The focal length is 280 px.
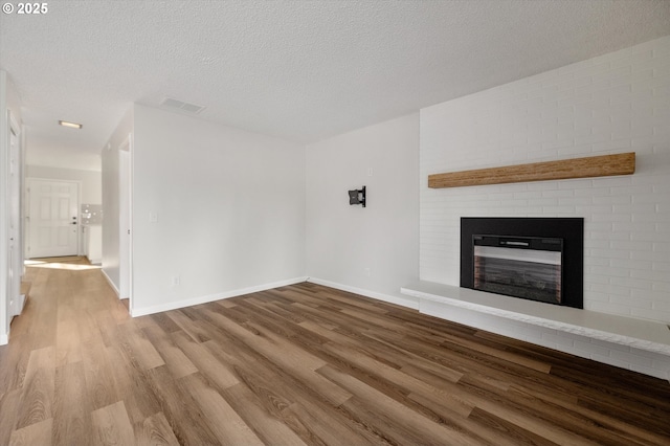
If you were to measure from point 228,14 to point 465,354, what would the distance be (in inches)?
126

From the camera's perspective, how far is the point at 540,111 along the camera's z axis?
8.87 feet

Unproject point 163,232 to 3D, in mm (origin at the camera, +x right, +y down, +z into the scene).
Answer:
(-2161, 126, 3580)

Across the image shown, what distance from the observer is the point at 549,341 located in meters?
2.61

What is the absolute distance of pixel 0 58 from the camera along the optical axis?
7.75 ft

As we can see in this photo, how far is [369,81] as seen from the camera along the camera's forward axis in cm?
282

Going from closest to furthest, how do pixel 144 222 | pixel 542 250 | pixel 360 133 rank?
pixel 542 250 → pixel 144 222 → pixel 360 133

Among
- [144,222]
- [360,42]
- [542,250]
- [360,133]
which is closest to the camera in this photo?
[360,42]

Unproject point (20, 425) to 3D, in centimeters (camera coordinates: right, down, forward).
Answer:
(-176, 114, 159)

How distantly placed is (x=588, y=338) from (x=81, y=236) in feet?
36.2

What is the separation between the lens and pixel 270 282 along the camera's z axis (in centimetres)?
472

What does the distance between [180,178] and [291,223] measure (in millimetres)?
1939

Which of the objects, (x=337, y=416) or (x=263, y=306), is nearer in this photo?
(x=337, y=416)

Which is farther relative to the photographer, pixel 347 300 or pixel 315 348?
pixel 347 300

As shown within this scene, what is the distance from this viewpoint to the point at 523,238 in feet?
9.19

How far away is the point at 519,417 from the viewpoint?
1699mm

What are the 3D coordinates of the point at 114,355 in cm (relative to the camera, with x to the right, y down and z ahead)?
(-188, 113, 242)

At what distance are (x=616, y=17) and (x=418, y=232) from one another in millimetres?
2474

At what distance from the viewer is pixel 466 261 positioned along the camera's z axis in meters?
3.18

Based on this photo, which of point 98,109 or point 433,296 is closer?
point 433,296

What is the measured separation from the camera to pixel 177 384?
79.1 inches

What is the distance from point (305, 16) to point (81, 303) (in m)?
4.52

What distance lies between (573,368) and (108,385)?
3506 millimetres
